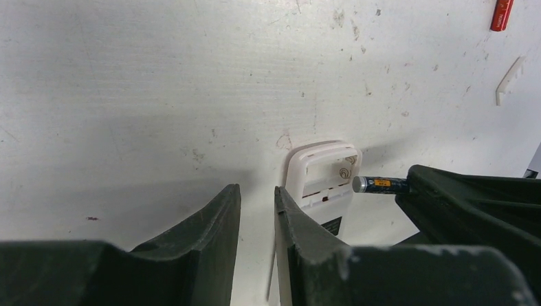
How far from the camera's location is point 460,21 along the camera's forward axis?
23.4 centimetres

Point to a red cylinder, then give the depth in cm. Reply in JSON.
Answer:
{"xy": [503, 9], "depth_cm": 25.4}

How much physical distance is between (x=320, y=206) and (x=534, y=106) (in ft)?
1.479

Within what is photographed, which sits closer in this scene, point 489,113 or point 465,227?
point 465,227

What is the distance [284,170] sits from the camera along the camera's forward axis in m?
0.182

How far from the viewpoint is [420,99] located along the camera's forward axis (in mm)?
244

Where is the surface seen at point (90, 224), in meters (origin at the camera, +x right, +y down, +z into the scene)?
(-0.077, 0.031, 0.125)

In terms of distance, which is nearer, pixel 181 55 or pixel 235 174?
pixel 181 55

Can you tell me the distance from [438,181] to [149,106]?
6.14 inches

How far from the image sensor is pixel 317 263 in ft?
0.127

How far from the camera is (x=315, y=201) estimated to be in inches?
7.37

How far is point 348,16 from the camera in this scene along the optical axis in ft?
0.540

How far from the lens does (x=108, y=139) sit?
11.6cm

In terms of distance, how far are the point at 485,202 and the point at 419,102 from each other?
0.382 feet

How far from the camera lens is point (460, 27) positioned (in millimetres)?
238

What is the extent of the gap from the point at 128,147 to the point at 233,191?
0.156 feet

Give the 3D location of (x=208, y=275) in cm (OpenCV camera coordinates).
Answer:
(-1.5, 3.0, 7.3)

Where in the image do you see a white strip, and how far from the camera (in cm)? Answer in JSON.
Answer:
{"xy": [509, 82], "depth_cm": 33.6}

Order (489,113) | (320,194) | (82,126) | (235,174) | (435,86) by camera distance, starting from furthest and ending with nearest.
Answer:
(489,113)
(435,86)
(320,194)
(235,174)
(82,126)
